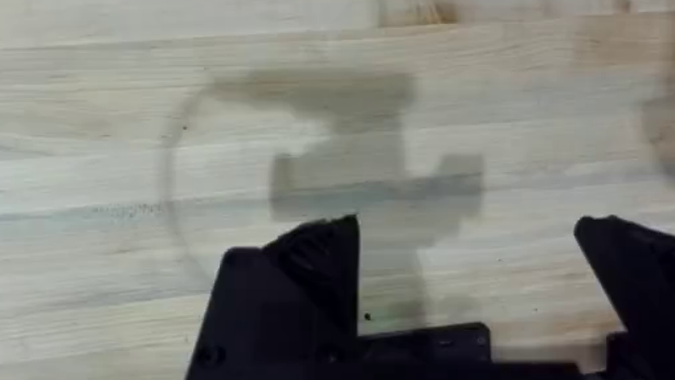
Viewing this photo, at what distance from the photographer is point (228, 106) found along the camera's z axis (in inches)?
16.97

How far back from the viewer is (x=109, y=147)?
0.43 m

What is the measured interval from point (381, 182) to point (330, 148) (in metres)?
0.06

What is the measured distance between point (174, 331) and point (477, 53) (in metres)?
0.38

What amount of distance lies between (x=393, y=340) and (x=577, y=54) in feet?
1.06

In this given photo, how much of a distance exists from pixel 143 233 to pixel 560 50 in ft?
1.37

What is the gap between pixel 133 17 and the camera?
0.42 m

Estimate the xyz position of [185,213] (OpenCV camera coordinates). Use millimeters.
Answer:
(-137, 22, 443)

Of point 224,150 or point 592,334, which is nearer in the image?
point 224,150

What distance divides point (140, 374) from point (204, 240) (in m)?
0.14

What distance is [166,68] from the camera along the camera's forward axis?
16.67 inches

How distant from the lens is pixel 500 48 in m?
0.44

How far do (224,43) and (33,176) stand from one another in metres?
0.20

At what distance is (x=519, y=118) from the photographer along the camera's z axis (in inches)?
17.62

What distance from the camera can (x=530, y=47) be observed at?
0.44m

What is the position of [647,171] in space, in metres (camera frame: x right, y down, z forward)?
(0.306, -0.018, 0.462)

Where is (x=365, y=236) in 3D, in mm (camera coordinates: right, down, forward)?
(27, 44, 455)

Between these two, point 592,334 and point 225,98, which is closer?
point 225,98

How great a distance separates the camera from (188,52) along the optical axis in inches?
16.63

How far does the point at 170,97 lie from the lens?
427 millimetres
